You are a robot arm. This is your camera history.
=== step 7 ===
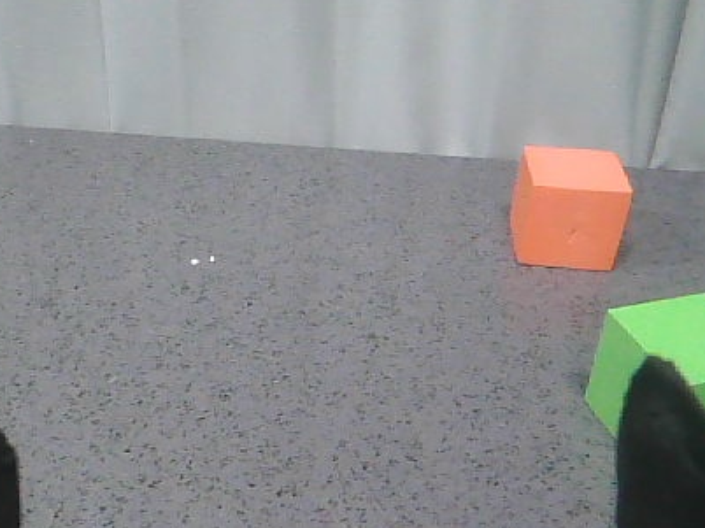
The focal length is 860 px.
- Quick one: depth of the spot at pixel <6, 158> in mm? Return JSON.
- {"estimate_mm": 667}
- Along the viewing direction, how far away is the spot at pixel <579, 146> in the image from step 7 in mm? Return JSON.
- {"estimate_mm": 707}
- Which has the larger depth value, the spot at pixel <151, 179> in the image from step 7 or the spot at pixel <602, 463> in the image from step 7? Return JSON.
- {"estimate": "spot at pixel <151, 179> in the image from step 7"}
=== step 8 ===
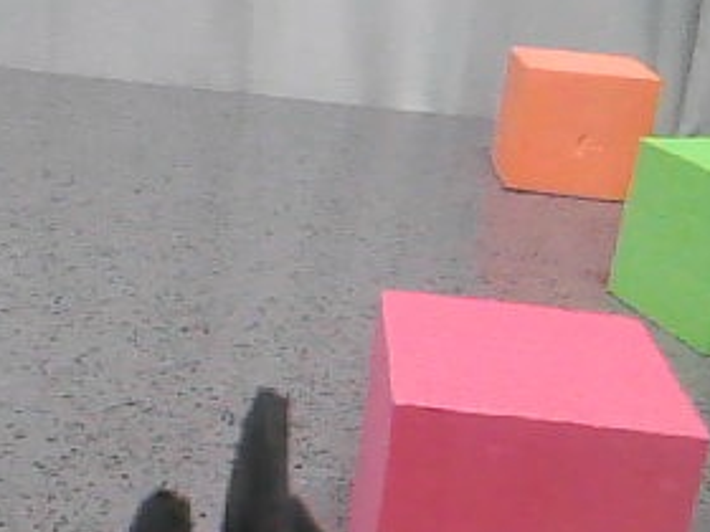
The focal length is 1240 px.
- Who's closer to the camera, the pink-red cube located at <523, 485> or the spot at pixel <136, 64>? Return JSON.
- {"estimate": "pink-red cube located at <523, 485>"}
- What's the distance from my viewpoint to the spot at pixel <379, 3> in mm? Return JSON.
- {"estimate_mm": 749}
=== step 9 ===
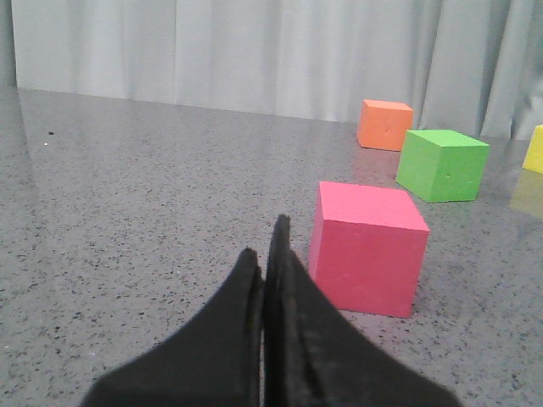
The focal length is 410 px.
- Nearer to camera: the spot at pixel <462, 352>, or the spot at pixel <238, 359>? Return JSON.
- {"estimate": "spot at pixel <238, 359>"}
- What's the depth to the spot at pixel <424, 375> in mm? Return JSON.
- {"estimate_mm": 212}
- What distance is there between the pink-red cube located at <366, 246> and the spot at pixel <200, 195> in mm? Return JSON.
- {"estimate_mm": 200}
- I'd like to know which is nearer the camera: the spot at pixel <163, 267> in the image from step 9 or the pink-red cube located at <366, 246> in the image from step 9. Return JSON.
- {"estimate": "pink-red cube located at <366, 246> in the image from step 9"}
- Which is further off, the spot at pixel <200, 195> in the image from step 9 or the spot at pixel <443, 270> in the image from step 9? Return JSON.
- {"estimate": "spot at pixel <200, 195> in the image from step 9"}
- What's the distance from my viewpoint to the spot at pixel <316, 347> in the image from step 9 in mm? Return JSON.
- {"estimate_mm": 68}
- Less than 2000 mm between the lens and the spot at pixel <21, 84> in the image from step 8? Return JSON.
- {"estimate": true}
